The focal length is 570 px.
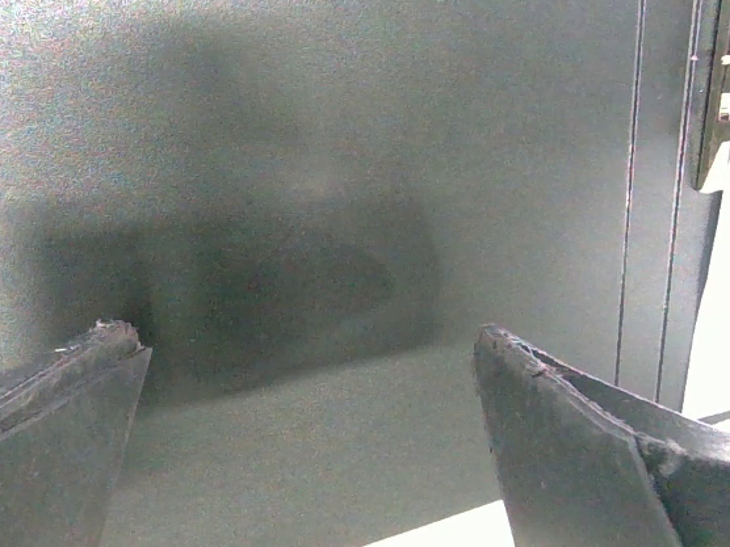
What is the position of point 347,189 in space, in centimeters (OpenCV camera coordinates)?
(-0.5, -2.3, 15.4)

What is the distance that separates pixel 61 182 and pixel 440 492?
0.163 m

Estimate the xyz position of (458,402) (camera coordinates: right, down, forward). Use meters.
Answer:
(0.031, 0.044, 0.195)

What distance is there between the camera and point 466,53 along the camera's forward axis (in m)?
0.150

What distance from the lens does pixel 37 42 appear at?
117 mm

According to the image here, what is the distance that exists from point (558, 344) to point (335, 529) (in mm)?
101

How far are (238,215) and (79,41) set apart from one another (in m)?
0.054

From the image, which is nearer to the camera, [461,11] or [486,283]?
[461,11]

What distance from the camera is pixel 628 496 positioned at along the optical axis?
7.5 cm

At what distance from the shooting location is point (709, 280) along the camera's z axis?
213 millimetres

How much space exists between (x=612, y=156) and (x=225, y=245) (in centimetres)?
12.0

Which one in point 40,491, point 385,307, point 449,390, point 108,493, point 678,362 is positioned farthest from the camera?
point 678,362

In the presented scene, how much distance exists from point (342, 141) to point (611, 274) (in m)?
0.106

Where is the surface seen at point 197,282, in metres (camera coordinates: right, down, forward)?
(-0.045, 0.002, 0.149)

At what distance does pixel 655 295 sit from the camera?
0.680 ft

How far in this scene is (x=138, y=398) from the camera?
0.146 metres

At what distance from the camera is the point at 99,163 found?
130 millimetres

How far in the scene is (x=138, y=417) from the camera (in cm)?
15.8

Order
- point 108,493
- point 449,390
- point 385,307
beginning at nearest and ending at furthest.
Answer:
point 108,493, point 385,307, point 449,390

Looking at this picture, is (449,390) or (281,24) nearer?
(281,24)

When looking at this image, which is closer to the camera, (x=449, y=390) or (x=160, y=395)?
(x=160, y=395)

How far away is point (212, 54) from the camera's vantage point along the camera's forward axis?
0.130m

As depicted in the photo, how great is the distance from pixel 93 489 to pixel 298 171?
8.9 centimetres
